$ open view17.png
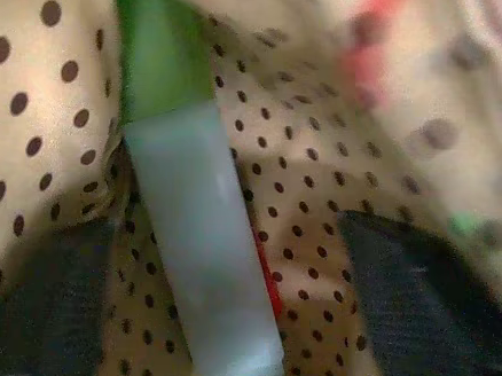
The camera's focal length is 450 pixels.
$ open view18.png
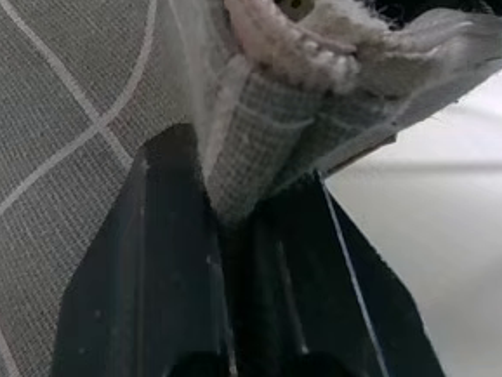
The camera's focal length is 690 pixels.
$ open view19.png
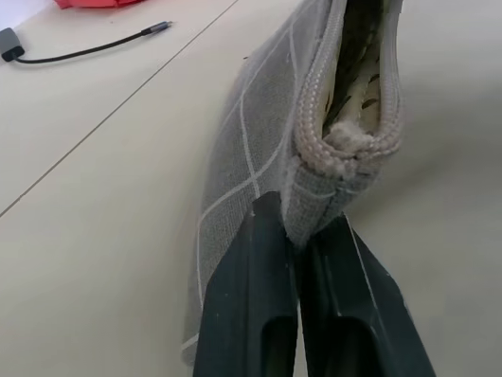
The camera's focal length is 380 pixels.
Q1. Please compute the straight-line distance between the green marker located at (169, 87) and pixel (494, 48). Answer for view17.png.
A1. 0.070 meters.

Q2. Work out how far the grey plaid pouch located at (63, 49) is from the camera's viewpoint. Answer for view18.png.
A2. 0.116 meters.

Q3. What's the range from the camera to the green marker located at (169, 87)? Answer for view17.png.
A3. 0.106 meters.

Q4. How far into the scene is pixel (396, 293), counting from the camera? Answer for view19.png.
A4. 0.063 meters.

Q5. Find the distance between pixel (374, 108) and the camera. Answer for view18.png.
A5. 0.066 meters.

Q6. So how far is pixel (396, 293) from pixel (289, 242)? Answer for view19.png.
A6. 0.021 meters.

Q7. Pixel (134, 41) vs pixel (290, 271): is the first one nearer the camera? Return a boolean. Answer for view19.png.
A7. False

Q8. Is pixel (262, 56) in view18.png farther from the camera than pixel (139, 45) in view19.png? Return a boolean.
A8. False

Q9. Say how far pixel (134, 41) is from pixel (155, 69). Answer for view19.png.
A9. 0.087 meters.

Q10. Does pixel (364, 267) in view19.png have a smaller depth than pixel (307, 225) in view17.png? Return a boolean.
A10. True

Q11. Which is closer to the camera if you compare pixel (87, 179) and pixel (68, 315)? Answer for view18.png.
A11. Pixel (68, 315).

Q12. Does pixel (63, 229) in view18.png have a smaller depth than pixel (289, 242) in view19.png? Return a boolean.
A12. False

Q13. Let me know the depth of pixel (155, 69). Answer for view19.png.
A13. 0.336 meters.

